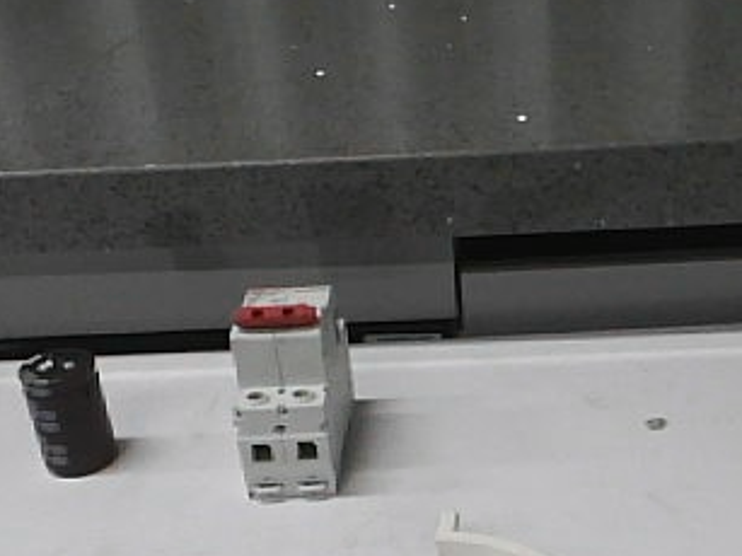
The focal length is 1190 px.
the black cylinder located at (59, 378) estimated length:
5.2 cm.
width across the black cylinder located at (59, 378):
2.8 cm.
